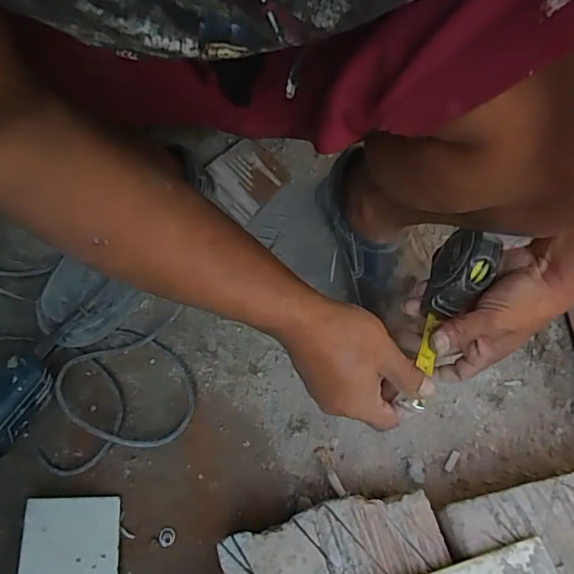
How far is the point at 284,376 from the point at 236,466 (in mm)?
113

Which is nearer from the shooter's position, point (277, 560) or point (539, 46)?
point (539, 46)

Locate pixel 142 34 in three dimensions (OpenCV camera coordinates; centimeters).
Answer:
(-5.9, -9.9, 21.7)

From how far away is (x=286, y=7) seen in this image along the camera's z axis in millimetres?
200

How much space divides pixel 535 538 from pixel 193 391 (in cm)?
36.2

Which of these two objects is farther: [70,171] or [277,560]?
[277,560]

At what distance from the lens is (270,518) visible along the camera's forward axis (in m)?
0.51

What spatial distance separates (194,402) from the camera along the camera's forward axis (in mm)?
565

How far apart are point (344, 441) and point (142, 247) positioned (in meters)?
0.33

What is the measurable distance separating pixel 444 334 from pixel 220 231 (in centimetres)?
20.3

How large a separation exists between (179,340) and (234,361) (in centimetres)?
7.0

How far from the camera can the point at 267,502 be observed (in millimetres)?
514

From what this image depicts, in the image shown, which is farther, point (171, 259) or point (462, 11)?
point (171, 259)

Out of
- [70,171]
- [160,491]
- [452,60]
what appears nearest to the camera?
[452,60]

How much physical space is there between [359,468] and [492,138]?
38.7 centimetres

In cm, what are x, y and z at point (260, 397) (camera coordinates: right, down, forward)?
(-3.2, 12.8, 57.2)

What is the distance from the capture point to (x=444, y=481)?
530mm

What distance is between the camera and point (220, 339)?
1.970 ft

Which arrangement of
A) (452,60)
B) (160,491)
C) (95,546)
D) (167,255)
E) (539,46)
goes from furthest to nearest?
(160,491), (95,546), (167,255), (452,60), (539,46)

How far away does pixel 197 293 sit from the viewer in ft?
1.12

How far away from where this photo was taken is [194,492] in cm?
52.2

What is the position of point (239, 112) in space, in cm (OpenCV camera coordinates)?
(-4.1, -14.4, 45.2)

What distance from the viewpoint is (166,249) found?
0.32m
